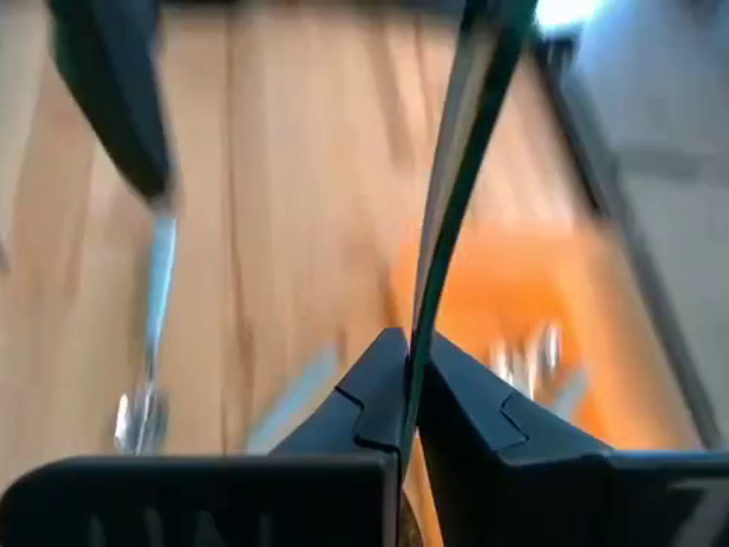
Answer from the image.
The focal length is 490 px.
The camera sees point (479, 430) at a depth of 2.5 in.
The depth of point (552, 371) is 15.4 in.
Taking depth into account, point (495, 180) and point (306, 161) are 7.5 in apart.
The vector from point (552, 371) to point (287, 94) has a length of 13.1 in.
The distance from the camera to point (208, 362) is 12.8 in.
